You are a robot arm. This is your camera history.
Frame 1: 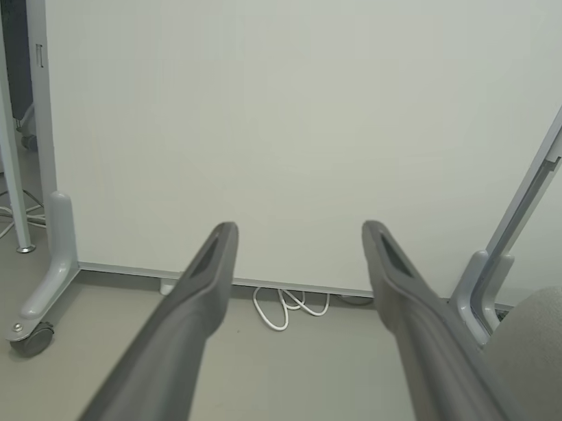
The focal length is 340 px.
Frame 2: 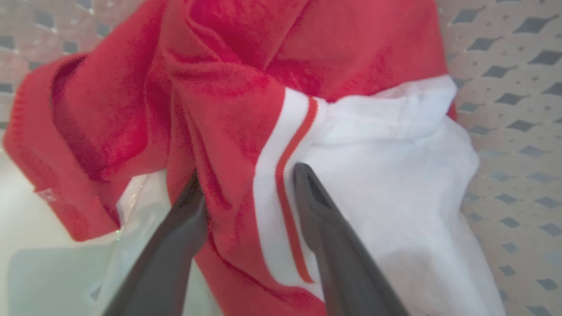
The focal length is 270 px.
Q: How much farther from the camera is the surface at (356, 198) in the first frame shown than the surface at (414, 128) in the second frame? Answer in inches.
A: 24.2 in
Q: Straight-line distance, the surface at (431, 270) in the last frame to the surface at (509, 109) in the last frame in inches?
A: 2.8 in
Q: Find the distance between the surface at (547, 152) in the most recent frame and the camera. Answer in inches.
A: 4.1 in
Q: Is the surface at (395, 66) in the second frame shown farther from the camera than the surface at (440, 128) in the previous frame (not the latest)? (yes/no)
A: no
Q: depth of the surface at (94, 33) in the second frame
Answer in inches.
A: 3.8 in
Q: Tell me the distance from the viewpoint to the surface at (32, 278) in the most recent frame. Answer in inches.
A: 4.6 in
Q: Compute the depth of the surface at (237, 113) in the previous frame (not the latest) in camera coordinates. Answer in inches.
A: 24.8 in
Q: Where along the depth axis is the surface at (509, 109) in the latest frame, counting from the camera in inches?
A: 4.2 in
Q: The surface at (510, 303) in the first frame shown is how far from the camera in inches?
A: 35.2 in
